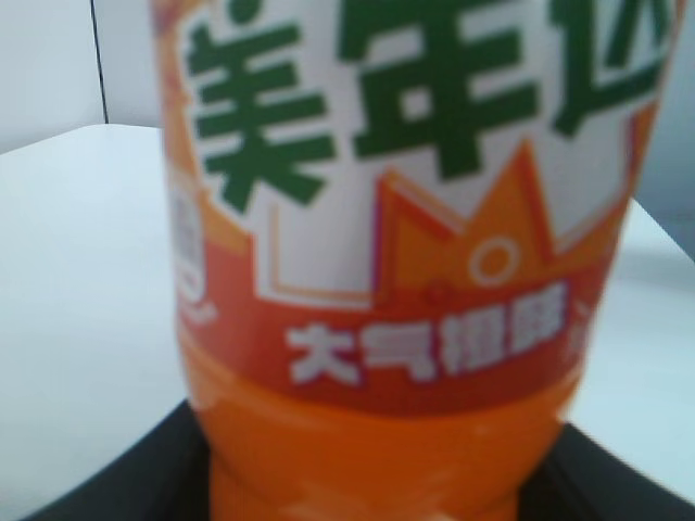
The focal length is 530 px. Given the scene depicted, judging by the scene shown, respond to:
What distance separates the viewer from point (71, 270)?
312mm

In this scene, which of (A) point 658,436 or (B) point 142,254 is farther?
(B) point 142,254

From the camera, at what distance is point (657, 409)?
227 millimetres

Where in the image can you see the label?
(414,186)

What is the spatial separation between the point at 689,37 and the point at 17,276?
547 mm

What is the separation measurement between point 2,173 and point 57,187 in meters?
0.061

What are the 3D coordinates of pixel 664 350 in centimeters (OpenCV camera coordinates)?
(15.6, 5.3, 26.7)

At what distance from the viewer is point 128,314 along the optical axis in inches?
10.93

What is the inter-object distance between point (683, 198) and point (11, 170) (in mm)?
614

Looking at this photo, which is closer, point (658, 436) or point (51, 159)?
point (658, 436)

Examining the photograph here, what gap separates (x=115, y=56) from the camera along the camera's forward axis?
590mm

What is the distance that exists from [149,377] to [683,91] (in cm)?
51.4

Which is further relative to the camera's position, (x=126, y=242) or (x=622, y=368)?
(x=126, y=242)

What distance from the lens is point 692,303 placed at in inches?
12.18

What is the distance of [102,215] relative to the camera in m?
0.383

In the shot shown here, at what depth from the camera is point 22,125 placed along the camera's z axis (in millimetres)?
540

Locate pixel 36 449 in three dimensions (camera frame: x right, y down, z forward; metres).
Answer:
(-0.113, 0.075, 0.195)

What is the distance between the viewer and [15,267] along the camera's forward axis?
31.0 cm
